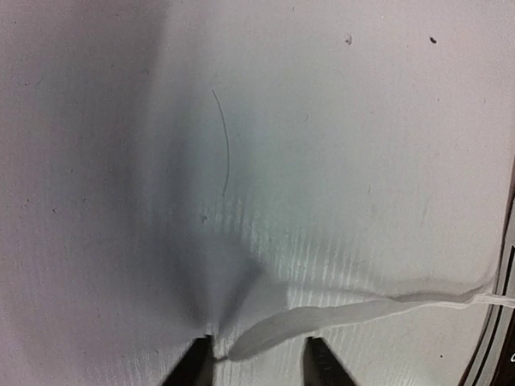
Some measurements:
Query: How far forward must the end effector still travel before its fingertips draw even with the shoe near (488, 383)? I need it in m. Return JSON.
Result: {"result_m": 0.016}
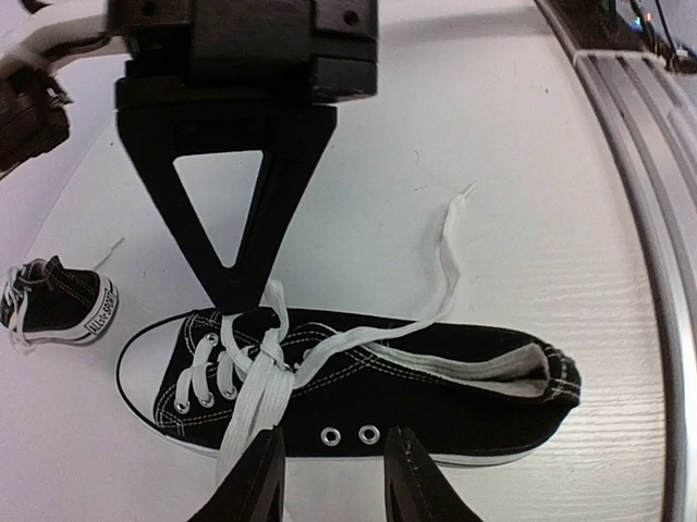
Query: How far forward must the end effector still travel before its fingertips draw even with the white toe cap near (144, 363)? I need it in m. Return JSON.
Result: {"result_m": 0.083}
